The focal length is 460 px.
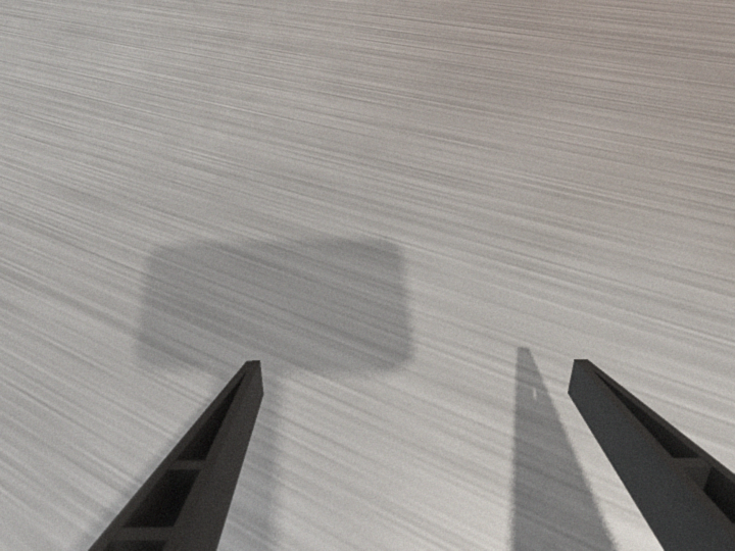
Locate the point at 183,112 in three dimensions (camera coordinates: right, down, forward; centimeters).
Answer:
(-7.2, -6.3, 17.7)

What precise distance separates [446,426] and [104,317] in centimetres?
10.5

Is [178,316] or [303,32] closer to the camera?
[178,316]

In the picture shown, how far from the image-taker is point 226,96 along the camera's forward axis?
17.8cm

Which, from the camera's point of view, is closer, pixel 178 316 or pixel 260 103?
pixel 178 316

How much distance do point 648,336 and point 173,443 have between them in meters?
0.12

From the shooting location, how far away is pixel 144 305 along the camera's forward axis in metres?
0.14

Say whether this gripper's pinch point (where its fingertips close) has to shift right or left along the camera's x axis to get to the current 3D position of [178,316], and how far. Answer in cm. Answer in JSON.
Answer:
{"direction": "left", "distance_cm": 6.5}

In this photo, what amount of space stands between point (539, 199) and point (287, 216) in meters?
0.08

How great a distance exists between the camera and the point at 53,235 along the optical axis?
15.7 centimetres

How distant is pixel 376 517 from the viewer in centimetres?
10.1

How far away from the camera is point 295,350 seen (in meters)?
0.12

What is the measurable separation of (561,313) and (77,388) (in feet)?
0.44

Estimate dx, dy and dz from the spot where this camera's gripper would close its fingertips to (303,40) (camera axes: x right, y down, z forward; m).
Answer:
(-0.036, -0.116, 0.097)

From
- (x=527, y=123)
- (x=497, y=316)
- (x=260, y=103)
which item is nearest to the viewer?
(x=497, y=316)

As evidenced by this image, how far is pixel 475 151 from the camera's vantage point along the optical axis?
0.476ft

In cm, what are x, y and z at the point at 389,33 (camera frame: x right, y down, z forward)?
(0.9, -9.6, 18.0)

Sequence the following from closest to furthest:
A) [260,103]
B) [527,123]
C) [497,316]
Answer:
[497,316] → [527,123] → [260,103]

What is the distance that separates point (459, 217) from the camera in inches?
5.28

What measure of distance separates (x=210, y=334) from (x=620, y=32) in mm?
170

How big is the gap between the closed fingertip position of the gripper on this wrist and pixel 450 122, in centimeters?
9.7

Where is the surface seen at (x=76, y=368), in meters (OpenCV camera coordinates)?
(-0.084, 0.027, 0.131)

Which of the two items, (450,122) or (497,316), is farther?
(450,122)

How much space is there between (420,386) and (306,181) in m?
0.08

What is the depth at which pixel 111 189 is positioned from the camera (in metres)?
0.16

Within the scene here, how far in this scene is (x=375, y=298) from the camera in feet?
0.41
